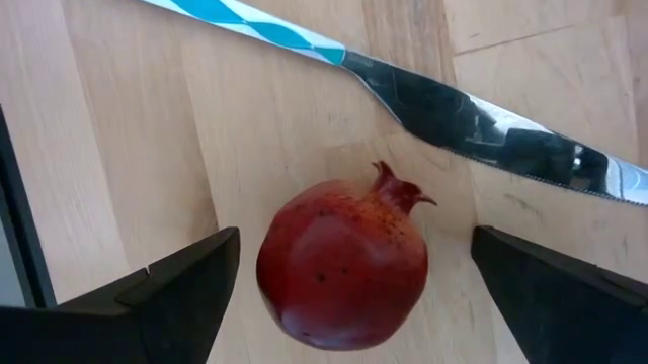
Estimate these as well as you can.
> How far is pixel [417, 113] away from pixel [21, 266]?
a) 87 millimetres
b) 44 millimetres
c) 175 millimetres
c
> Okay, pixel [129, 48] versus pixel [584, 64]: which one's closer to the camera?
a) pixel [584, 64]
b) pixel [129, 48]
a
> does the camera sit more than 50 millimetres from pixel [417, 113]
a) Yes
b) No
a
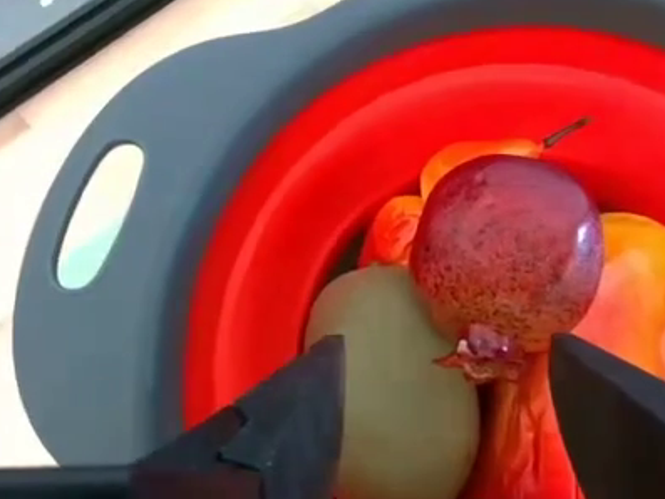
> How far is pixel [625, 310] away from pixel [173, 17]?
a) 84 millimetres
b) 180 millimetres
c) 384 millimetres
c
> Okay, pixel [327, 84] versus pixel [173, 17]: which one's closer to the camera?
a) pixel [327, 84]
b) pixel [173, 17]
a
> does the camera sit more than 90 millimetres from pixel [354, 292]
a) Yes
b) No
a
